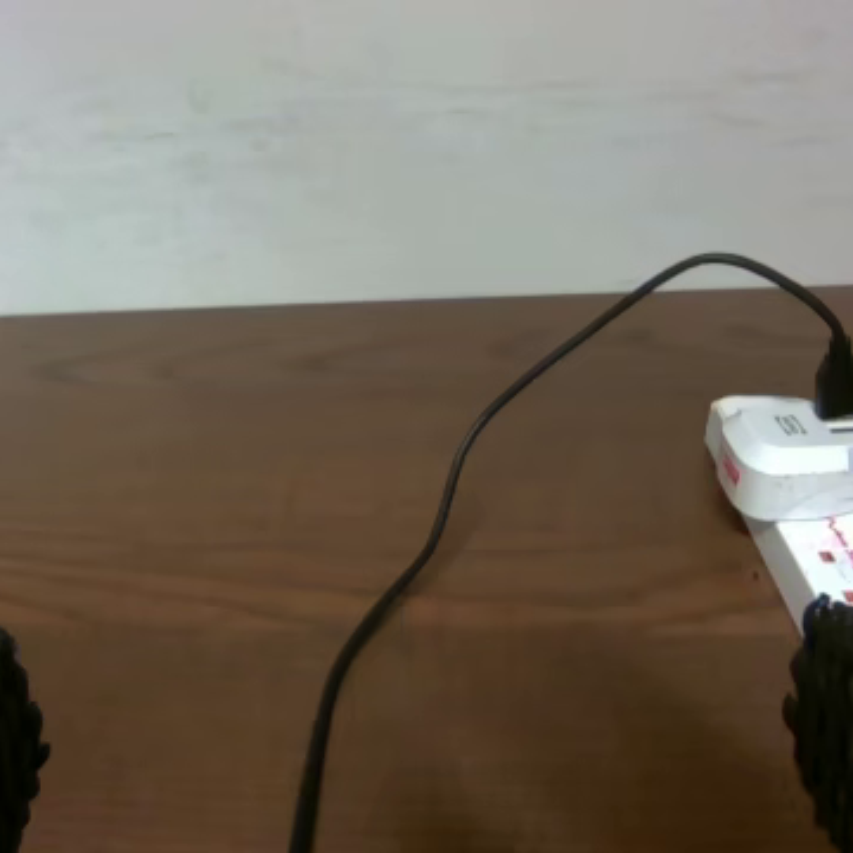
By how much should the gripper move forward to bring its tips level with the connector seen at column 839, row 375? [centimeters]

22.7 cm or so.

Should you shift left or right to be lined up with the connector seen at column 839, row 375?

Right, no doubt.

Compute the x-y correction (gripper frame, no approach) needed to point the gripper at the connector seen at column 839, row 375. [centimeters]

Shift 18.4 cm to the right and 4.3 cm down.

